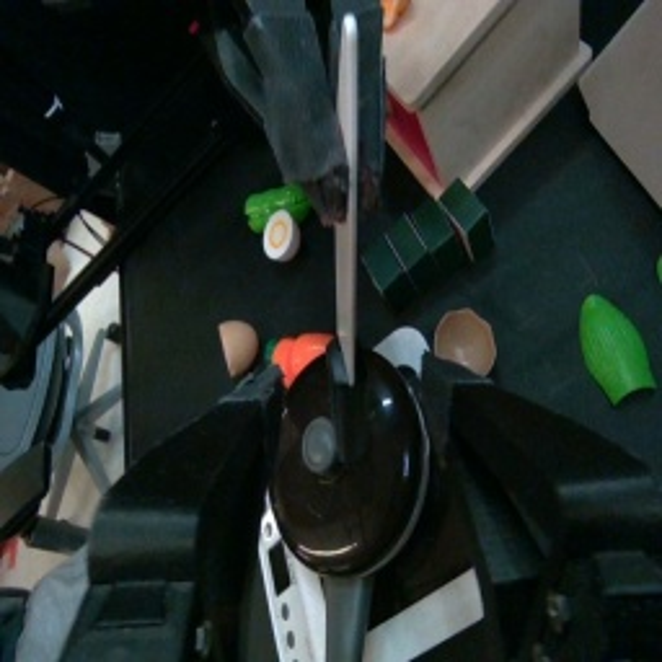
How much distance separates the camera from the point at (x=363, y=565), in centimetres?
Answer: 24 cm
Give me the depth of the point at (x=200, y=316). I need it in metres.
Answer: 0.49 m
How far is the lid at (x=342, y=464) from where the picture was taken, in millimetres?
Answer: 247 mm
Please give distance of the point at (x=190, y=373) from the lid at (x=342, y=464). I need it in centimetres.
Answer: 28 cm
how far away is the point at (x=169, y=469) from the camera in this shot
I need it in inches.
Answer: 3 in
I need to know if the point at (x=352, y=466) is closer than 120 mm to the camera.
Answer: no
